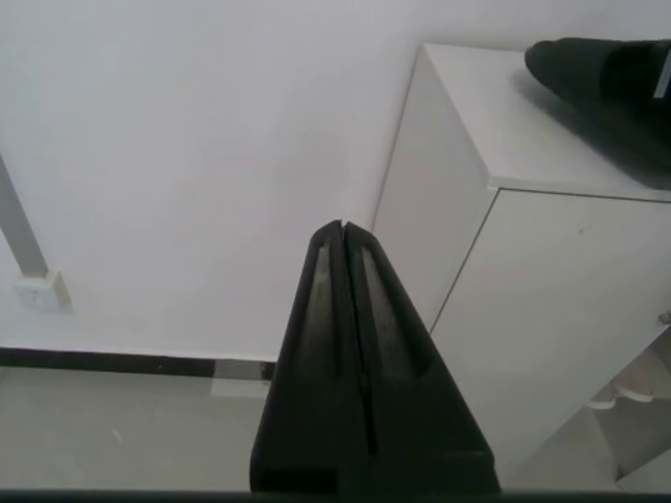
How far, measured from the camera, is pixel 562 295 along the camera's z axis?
0.491 m

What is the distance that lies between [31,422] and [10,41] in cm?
84.0

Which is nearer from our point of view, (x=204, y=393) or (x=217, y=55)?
(x=217, y=55)

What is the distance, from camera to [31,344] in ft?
3.376

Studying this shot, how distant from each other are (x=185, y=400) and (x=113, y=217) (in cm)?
52.1

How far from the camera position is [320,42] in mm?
608

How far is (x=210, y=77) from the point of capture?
24.70 inches

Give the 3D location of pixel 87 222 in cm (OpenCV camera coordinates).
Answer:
(-44.4, -5.2, 78.7)

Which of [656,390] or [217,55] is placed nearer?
[217,55]

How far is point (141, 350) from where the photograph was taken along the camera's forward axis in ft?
3.481

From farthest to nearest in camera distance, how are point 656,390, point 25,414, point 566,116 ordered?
point 25,414 > point 656,390 > point 566,116

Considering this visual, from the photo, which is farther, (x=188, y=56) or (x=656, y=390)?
(x=656, y=390)

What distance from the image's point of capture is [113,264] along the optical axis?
2.826ft

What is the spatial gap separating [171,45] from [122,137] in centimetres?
16.9

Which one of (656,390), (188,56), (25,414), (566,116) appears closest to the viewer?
(566,116)

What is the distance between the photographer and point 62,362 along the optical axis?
1069 mm

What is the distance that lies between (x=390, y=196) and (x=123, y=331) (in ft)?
2.283

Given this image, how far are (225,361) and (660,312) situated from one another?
869 mm

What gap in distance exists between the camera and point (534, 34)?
0.619 m

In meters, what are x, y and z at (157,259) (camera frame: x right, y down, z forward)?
(-0.343, 0.014, 0.856)

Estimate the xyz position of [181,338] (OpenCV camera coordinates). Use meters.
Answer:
(-0.360, 0.202, 1.037)

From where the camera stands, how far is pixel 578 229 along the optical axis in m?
0.422

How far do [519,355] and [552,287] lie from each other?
132mm
